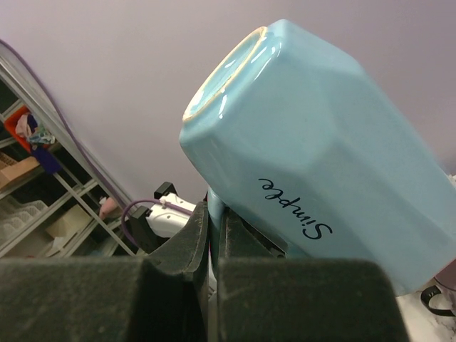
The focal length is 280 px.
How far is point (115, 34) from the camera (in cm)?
61.7
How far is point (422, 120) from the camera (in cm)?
65.8
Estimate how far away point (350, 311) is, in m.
0.031
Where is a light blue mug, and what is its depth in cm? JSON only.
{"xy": [295, 138], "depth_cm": 8.4}
